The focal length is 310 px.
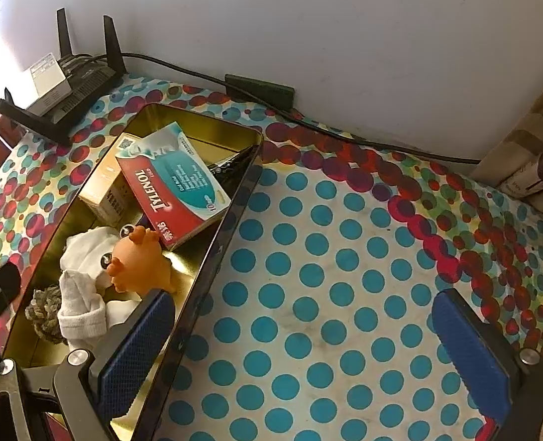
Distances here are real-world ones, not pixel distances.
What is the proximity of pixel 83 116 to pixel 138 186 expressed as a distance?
9.29 inches

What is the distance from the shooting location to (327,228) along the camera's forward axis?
0.32 metres

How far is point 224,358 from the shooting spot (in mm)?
253

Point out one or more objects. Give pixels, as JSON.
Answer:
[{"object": "cable", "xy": [327, 133]}]

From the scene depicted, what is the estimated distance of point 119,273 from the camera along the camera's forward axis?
20.8cm

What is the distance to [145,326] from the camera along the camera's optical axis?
88 millimetres

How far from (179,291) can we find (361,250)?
185 mm

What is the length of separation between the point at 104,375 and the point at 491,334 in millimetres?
109

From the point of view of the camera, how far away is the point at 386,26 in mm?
250

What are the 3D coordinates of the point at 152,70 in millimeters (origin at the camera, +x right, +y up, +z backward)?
(-191, 227, -409)

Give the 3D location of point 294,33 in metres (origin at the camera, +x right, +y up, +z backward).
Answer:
(0.021, 0.210, -0.299)

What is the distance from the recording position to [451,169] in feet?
1.17

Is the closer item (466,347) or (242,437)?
(466,347)

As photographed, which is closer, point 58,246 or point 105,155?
point 58,246

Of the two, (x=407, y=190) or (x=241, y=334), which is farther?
(x=407, y=190)

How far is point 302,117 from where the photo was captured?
387 millimetres

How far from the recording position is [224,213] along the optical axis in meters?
0.27

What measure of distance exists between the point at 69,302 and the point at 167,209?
118mm
